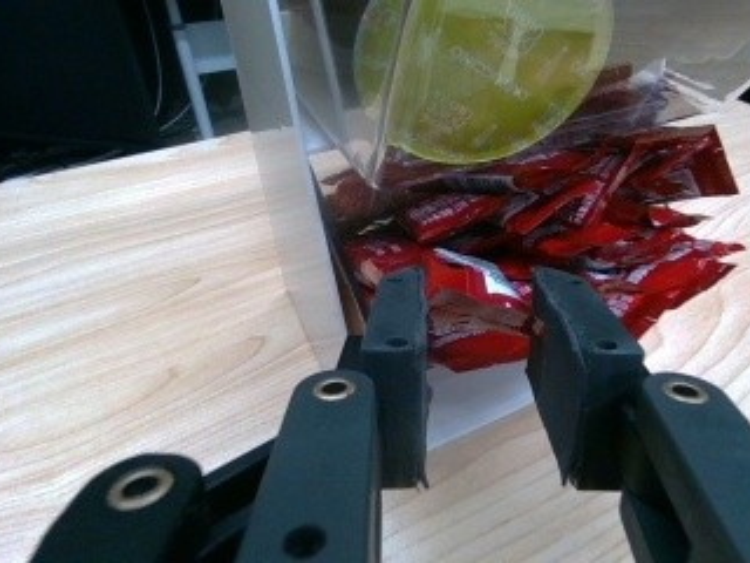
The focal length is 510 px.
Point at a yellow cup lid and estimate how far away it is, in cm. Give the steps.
Pixel: (483, 71)
Edge pixels: (357, 82), (594, 82)
Size in pixels = 594 - 357 = 237 px
True size ≈ 5.4 cm
Depth = focal length · true size / size in pixels = 510 · 5.4 / 237 = 11.6 cm
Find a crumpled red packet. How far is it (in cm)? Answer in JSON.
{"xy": [472, 320], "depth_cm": 11.2}
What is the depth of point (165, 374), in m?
0.240
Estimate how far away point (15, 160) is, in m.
1.527
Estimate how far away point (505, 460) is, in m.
0.211
